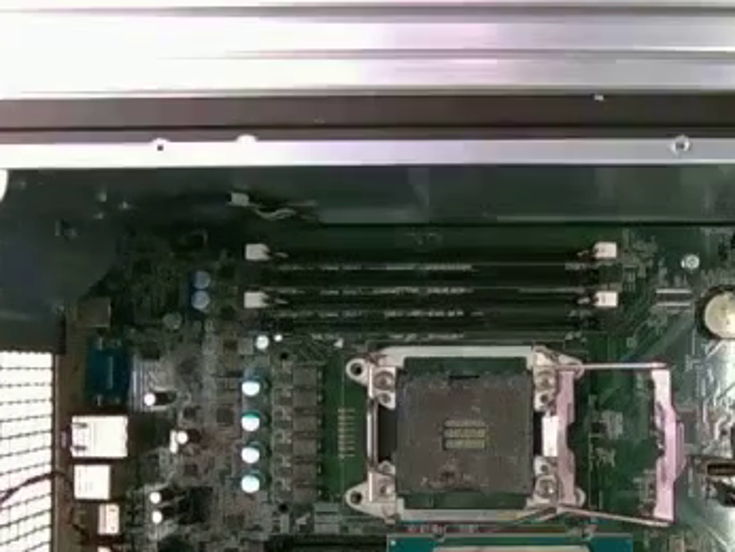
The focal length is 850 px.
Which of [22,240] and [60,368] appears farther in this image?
[60,368]

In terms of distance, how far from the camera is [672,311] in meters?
0.357

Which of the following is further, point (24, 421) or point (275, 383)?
point (275, 383)

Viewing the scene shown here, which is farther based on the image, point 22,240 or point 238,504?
point 238,504

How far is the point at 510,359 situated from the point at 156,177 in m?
0.178

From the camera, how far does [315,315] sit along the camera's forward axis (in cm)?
37.4

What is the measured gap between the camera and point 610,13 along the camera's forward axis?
1.279 ft

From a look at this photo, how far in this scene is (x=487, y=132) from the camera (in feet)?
0.731

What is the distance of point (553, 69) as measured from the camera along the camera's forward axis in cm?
39.0

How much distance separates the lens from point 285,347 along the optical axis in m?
0.375

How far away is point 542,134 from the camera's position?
221 millimetres

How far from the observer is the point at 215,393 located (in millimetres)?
377

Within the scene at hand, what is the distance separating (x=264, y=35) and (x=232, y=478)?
20.5 cm

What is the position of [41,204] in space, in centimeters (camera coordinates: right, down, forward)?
(-9.9, -2.1, 27.2)

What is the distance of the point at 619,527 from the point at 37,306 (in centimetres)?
24.7

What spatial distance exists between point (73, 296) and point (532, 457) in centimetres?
19.4

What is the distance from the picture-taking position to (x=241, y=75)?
408mm

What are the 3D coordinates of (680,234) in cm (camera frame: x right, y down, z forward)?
(13.8, -1.9, 36.0)

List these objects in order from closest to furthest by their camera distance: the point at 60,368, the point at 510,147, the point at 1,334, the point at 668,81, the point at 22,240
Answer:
the point at 510,147
the point at 22,240
the point at 1,334
the point at 60,368
the point at 668,81

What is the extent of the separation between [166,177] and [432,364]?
160mm

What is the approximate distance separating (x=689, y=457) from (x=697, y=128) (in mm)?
185

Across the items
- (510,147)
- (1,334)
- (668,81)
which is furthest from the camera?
(668,81)

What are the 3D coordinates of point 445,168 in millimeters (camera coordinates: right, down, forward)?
(21, -29, 231)
